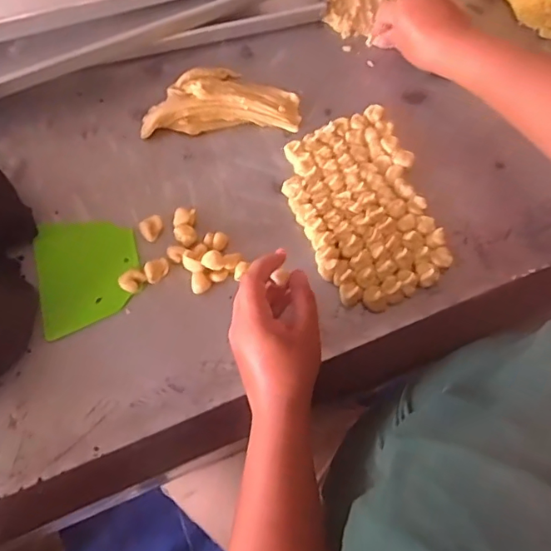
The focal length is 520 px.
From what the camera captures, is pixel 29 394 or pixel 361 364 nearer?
pixel 29 394

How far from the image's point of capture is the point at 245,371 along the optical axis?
1.497 ft

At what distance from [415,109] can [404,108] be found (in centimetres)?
1.3

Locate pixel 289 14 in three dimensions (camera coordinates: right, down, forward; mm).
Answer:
(16, -305, 612)

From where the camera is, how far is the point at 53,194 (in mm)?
564

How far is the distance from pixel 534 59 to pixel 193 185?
1.164ft

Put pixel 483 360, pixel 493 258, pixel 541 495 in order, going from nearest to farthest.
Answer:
pixel 541 495
pixel 483 360
pixel 493 258

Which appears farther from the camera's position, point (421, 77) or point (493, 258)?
point (421, 77)

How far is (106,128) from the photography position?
0.59 meters

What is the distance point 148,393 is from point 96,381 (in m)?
0.05

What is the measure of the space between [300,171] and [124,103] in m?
0.22

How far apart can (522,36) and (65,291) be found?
603 millimetres

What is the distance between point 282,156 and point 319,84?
10.5 cm

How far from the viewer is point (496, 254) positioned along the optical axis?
0.55 m

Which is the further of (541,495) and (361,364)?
(361,364)

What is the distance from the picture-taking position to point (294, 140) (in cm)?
58.0

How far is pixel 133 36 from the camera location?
1.974 feet

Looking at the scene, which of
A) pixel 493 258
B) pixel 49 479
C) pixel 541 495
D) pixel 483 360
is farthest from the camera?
pixel 493 258

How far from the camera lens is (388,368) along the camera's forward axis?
1.899 feet

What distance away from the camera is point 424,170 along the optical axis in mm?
573

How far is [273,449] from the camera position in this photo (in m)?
0.42

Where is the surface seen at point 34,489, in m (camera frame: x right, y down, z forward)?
(-0.219, 0.195, 0.477)

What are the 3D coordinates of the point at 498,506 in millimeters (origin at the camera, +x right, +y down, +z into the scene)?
(98, 102, 231)
